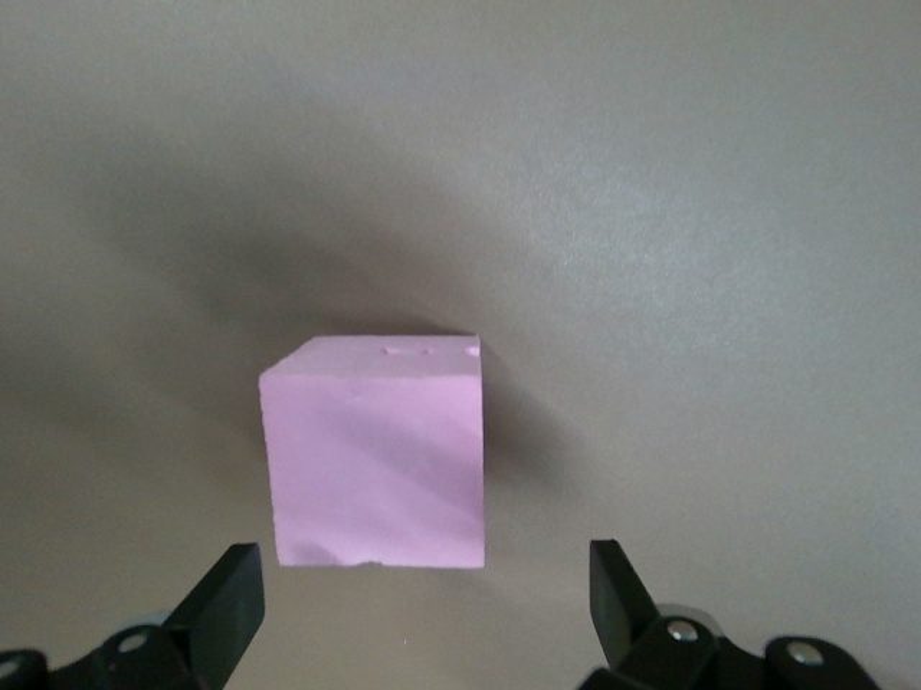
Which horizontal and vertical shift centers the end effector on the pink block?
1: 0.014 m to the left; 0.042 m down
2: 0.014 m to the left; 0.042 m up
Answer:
2
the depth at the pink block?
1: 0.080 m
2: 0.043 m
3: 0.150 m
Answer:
3
